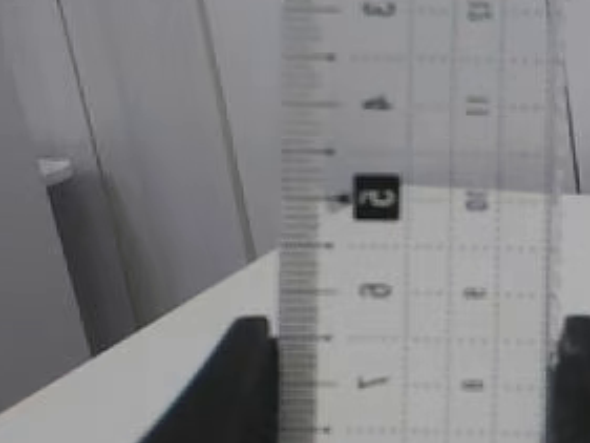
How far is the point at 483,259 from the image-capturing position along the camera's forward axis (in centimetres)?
11.1

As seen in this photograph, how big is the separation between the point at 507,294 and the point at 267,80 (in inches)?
42.82

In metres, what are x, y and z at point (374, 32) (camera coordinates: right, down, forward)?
(0.008, -0.020, 0.109)

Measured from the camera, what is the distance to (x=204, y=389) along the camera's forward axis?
101 mm

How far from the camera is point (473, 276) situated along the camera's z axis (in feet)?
0.36

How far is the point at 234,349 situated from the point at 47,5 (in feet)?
4.84

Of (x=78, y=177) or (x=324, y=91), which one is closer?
(x=324, y=91)

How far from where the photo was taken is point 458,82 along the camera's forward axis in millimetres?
109

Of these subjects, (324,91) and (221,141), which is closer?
(324,91)

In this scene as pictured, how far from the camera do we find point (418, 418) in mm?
113

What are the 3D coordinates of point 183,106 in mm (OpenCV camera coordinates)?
(-141, -148, 1333)

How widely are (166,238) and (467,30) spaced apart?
1.43m

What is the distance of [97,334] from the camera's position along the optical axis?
178.6 centimetres

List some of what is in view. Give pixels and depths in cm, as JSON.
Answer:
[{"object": "ruler", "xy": [418, 148], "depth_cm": 10.9}]

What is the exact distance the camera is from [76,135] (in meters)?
1.60

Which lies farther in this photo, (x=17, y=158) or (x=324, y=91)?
(x=17, y=158)

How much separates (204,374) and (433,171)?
0.03 m

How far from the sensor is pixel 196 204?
4.635 ft
